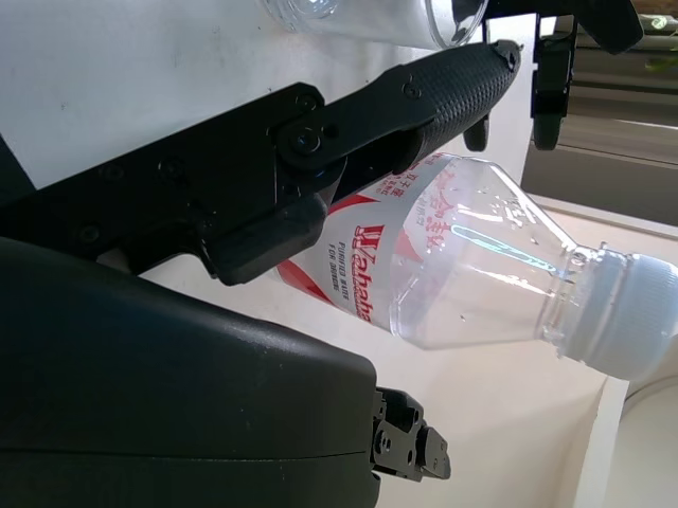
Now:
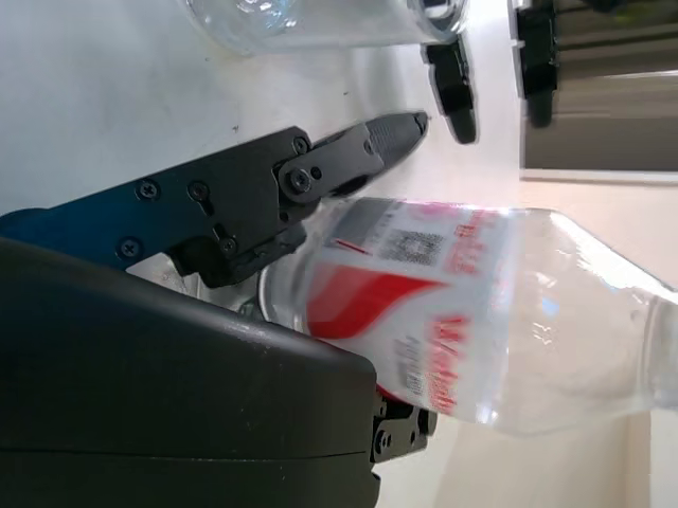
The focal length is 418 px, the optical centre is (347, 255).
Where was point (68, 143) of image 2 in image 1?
[145, 72]
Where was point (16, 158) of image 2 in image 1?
[109, 75]
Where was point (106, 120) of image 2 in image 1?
[175, 60]
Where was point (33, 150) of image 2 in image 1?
[121, 72]
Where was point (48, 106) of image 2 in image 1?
[138, 41]
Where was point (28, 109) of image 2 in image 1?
[124, 40]
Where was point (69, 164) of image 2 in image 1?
[143, 88]
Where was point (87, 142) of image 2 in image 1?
[158, 74]
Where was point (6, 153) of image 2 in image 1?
[103, 71]
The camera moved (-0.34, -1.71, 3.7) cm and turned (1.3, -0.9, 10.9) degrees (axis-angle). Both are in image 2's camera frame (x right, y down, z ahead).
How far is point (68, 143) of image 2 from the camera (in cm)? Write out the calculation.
Match in image 1: (145, 72)
Lens distortion: small
With the camera's turn undone = (145, 72) rotated by (-1.3, 0.9, -10.9) degrees = (125, 125)
Parallax in x = 125 - 68 = 57 px
Pixels from centre = 125 - 347 = -222 px
Depth = (focal length * move right - pixels from centre * move ahead) / parallax = (418 * (-0.34) - (-222) * 3.7) / 57 = (-142.12 - (-821.4)) / 57 = 679.28 / 57 = 11.9 cm
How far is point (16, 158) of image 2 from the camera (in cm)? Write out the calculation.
Match in image 1: (109, 75)
Lens distortion: small
With the camera's turn undone = (109, 75) rotated by (-1.3, 0.9, -10.9) degrees = (91, 134)
Parallax in x = 91 - 16 = 75 px
Pixels from centre = 91 - 347 = -256 px
Depth = (focal length * move right - pixels from centre * move ahead) / parallax = (418 * (-0.34) - (-256) * 3.7) / 75 = (-142.12 - (-947.2)) / 75 = 805.08 / 75 = 10.7 cm
